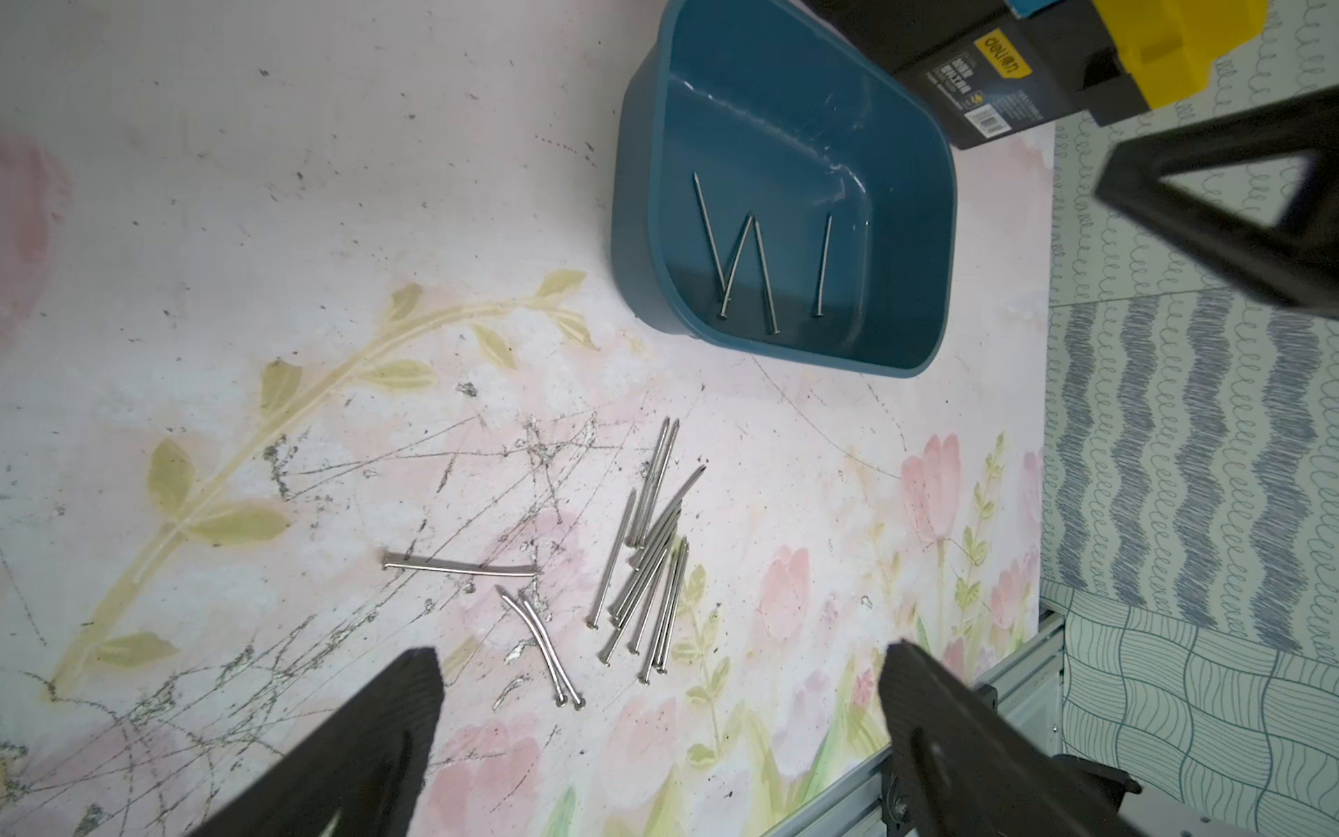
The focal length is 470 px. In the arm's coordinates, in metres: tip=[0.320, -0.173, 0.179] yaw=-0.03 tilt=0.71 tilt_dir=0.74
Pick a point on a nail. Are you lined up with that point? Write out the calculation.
Nail: pixel (593, 617)
Going straight down, the gripper lands at: (487, 518)
Error right in the image ≈ 0.059 m
Error up in the image ≈ -0.060 m
Image right, in the arm's axes = (cos(yaw), sin(yaw)) = (cos(-0.03), sin(-0.03)) = (1.000, -0.030)
Image up, in the arm's axes = (-sin(yaw), cos(yaw)) = (0.030, 1.000)
Move = error right × image right + error up × image up = 0.059 × (1.000, -0.030) + (-0.060) × (0.030, 1.000) = (0.057, -0.062) m
New position = tip + move = (0.320, -0.173) + (0.057, -0.062) = (0.377, -0.235) m
Distance to move = √(0.057² + (-0.062)²) = 0.084 m
Lined up (within 0.02 m)? 0.084 ≥ 0.02, so no
